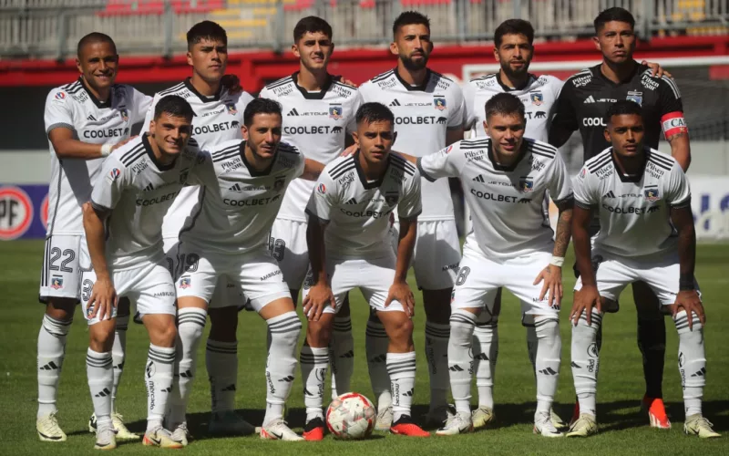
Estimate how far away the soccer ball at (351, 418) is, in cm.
1352.3
